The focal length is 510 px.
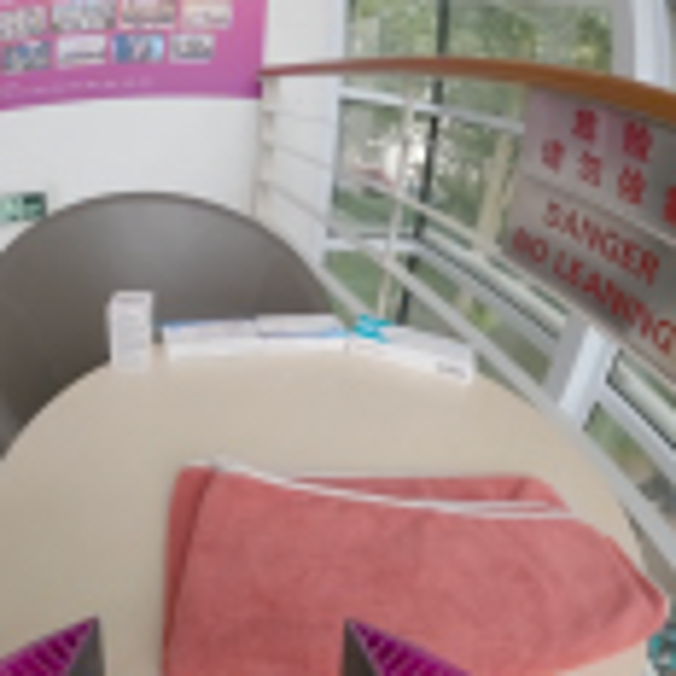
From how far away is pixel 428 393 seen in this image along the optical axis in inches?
22.47

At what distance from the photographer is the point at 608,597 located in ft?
1.031

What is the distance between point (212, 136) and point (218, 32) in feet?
1.706

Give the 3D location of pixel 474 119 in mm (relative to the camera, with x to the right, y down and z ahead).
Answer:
(730, -1113, 2335)

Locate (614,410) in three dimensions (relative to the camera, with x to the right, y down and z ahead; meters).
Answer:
(1.031, 0.206, 1.656)

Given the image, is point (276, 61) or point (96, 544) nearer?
point (96, 544)

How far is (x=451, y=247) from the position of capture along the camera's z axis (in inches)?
109.75

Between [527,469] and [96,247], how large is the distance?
0.991 metres

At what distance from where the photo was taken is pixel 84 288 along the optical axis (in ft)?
3.394

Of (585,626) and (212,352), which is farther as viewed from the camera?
(212,352)

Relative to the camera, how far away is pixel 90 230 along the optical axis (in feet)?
3.454

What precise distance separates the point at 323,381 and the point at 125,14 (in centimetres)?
205.4

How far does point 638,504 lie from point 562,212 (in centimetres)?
42.8

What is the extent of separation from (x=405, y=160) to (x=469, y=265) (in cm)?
155.4

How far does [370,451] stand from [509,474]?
0.133 metres

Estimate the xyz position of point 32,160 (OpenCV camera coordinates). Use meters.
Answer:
(-1.282, -0.864, 1.881)

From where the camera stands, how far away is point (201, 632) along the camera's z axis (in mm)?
247

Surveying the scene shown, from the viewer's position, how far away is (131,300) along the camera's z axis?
19.92 inches

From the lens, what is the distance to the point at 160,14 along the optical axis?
1787 millimetres

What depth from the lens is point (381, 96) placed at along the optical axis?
241.0 centimetres

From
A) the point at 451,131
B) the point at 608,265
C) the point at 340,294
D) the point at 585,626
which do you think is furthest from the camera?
the point at 451,131

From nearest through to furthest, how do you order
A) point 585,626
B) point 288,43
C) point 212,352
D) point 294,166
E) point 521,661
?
1. point 521,661
2. point 585,626
3. point 212,352
4. point 288,43
5. point 294,166

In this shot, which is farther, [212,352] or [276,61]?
[276,61]
